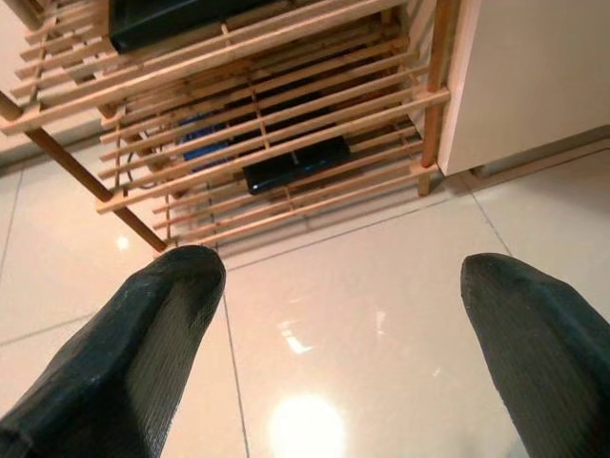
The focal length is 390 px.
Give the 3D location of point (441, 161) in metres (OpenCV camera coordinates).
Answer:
(0.260, -0.131, 0.767)

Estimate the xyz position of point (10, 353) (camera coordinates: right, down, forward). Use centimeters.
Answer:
(-63.8, 26.7, 82.7)

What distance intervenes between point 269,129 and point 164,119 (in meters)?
0.198

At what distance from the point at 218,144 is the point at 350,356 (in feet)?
1.521

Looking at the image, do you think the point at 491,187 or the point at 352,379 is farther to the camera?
the point at 491,187

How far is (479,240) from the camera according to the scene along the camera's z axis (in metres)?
0.765

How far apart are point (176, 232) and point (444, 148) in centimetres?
59.9

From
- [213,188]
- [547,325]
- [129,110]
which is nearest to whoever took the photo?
[547,325]

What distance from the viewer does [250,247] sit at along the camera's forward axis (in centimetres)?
84.7

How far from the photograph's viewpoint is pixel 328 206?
823mm

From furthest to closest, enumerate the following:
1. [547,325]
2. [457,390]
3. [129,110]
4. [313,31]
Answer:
1. [129,110]
2. [457,390]
3. [313,31]
4. [547,325]

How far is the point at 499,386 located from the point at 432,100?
0.617 metres

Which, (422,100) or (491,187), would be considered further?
(491,187)

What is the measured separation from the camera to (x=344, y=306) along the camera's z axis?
0.743m

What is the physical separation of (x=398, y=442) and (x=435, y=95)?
55.2 cm

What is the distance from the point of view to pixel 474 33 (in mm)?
498

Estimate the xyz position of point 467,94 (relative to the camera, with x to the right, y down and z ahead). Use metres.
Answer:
(0.238, -0.201, 0.587)

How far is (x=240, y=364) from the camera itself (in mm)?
726

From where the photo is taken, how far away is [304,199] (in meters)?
0.844

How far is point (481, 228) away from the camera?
776 mm

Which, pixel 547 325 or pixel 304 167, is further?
pixel 304 167

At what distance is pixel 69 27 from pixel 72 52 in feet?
0.300

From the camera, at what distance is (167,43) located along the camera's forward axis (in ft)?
1.594
